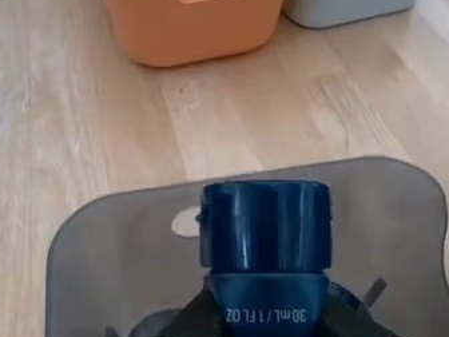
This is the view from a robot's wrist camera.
Operator: Relative to the cap at (266,229), how far left/right, up/down and forward/back is the dark grey translucent bin at (122,236), using the camera's directions?
Robot: left by 4.8 centimetres / down by 0.4 centimetres / forward by 9.4 centimetres
Operator: Where the dark grey translucent bin at (122,236) is the reference, is the dark blue tube right or left of it in the photo?
Robot: right
Operator: would the dark blue tube travel farther from the camera or closer to it on its way to the dark grey translucent bin at (122,236)?
Robot: farther
Operator: From this view, does the cap at (266,229) appear wider than 3.6 centimetres? True or false?
Robot: false
